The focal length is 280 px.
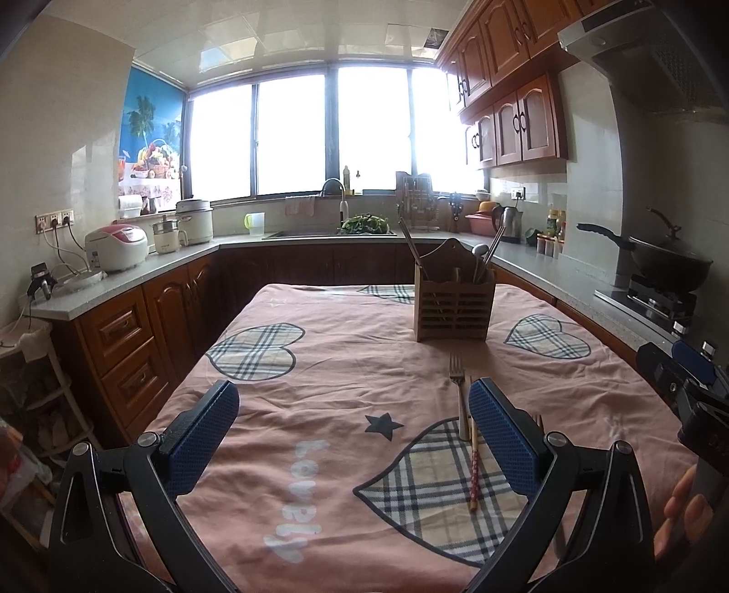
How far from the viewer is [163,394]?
1.012m

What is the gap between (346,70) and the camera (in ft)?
5.985

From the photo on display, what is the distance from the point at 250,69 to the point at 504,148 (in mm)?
2150

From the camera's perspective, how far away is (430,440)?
0.281 m

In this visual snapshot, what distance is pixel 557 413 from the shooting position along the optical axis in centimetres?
27.9

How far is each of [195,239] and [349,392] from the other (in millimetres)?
1654

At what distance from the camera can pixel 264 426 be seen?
0.303 meters

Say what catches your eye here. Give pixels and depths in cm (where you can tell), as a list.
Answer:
- holder (453,305): 48.6 cm
- wok (665,262)
- sink (328,233)
- rice cooker (117,246): 90.6 cm

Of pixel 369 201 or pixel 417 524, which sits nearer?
pixel 417 524

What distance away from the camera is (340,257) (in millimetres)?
1583

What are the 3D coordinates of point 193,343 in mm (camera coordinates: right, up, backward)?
(-826, -230, -1302)

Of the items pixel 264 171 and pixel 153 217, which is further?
pixel 264 171

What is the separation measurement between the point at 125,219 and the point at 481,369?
75.58 inches

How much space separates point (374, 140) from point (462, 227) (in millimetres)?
1000

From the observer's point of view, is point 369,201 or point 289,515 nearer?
point 289,515

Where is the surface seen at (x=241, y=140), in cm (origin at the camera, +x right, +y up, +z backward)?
(-95.0, 137.6, -202.7)

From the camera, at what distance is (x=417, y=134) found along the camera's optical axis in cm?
200.5

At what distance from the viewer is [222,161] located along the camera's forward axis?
2088 millimetres
